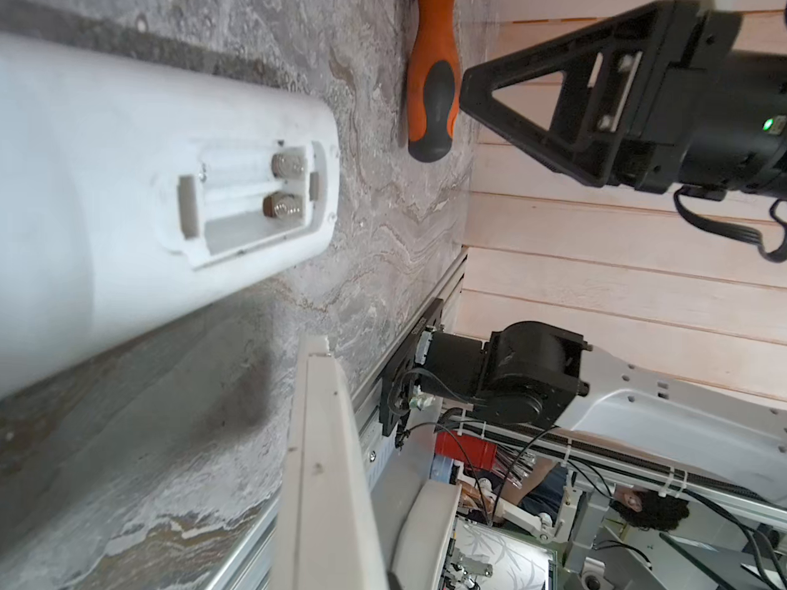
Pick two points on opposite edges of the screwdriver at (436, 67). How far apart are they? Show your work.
True size ≈ 2.8 cm
Endpoints: (408, 67), (459, 67)
Size in pixels = 459 - 408 = 51 px
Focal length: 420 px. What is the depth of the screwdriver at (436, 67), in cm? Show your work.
Distance = focal length × true size / size in pixels = 420 × 2.8 / 51 = 23.1 cm
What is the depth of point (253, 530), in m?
0.196
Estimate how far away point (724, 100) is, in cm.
19.4
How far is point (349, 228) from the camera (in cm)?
22.2
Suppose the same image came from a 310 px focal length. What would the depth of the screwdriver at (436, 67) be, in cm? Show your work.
Distance = focal length × true size / size in pixels = 310 × 2.8 / 51 = 17.0 cm
